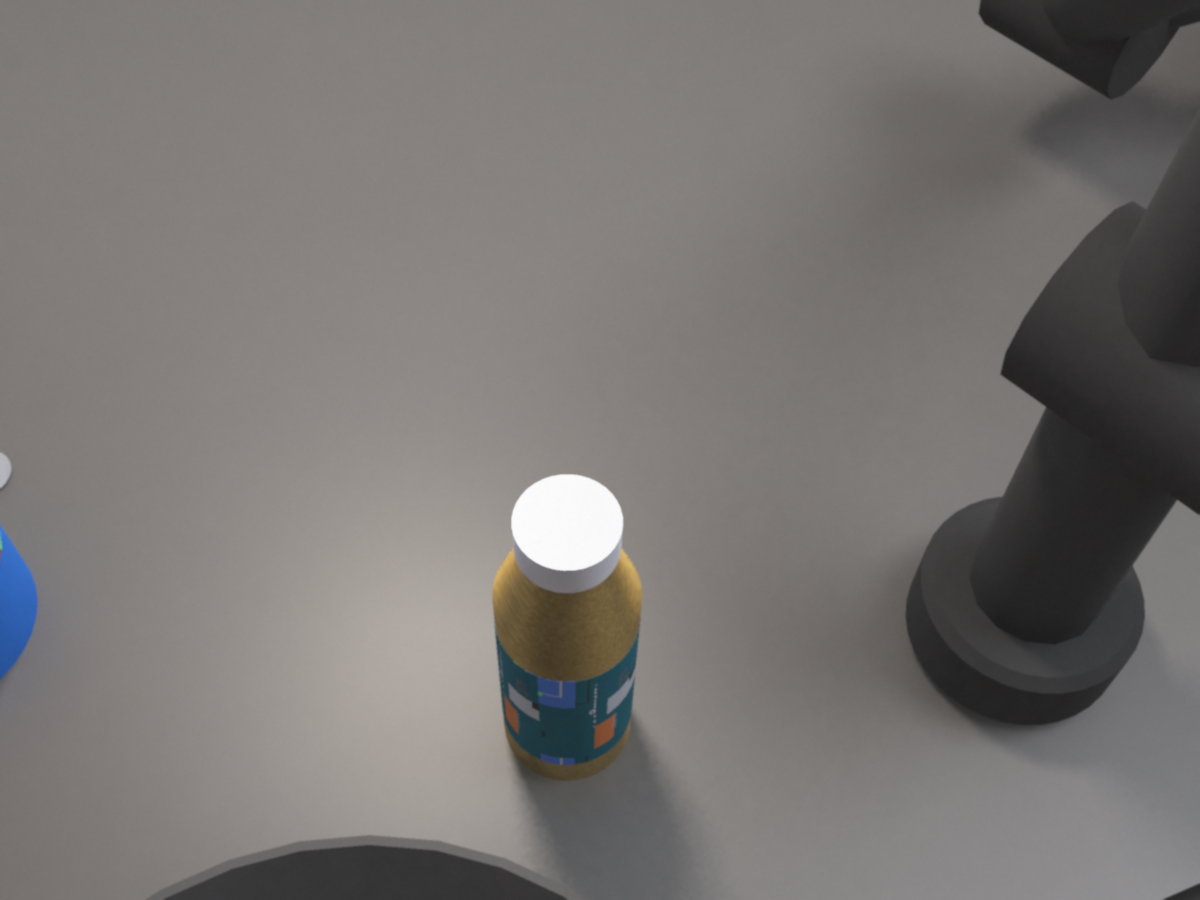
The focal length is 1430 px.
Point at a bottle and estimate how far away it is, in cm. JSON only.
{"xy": [567, 629], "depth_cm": 40.1}
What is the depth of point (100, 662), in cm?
50.9
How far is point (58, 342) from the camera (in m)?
0.587
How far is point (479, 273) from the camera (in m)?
0.612
